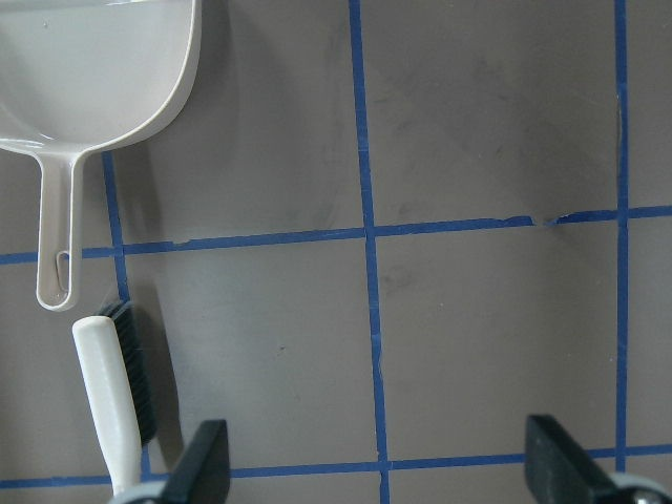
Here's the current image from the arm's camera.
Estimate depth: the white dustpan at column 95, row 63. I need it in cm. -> roughly 44.8 centimeters
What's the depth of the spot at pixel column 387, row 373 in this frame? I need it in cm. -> roughly 47.9 centimeters
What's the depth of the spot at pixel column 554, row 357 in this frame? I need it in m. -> roughly 0.472 meters
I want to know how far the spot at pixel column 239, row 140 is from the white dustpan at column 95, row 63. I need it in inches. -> roughly 5.9 inches
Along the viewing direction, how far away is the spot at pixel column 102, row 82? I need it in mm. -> roughly 451 millimeters
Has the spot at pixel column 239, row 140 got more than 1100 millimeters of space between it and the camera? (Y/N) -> N
